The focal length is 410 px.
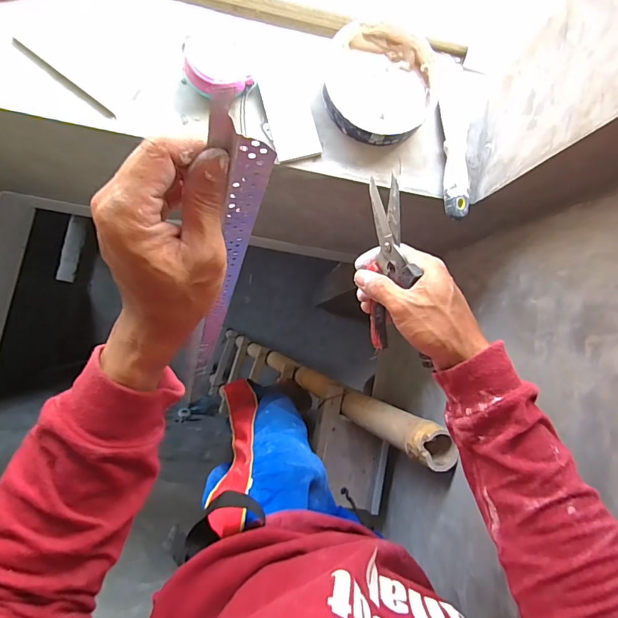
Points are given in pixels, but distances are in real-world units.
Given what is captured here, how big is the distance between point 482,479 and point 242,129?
1.499 ft

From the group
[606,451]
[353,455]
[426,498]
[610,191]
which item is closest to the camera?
[606,451]

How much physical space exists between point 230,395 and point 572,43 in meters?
1.04

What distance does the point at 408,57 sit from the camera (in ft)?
1.74

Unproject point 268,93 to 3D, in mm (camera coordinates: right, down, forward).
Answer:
(-49, -272, 511)

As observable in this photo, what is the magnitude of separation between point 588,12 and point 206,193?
0.41m

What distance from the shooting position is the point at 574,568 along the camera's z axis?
0.896 ft

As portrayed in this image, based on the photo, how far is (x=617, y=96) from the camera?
302 mm

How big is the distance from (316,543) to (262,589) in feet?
0.20

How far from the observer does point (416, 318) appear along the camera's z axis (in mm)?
325

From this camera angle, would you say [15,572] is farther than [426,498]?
No

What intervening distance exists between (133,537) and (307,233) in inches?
40.98

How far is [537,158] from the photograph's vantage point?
401 mm

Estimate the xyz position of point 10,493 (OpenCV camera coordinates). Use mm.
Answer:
(-180, 111, 273)

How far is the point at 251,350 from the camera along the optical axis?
7.391ft

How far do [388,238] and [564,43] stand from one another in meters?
0.28

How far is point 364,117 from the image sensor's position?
0.49 meters

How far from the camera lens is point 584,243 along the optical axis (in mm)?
434

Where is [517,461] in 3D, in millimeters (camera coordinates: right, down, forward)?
(154, 110, 300)

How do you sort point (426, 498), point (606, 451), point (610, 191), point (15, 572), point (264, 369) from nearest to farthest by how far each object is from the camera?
point (15, 572) → point (606, 451) → point (610, 191) → point (426, 498) → point (264, 369)

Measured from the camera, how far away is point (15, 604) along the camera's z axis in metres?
0.26

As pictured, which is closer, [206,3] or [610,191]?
[610,191]

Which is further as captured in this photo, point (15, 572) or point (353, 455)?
point (353, 455)
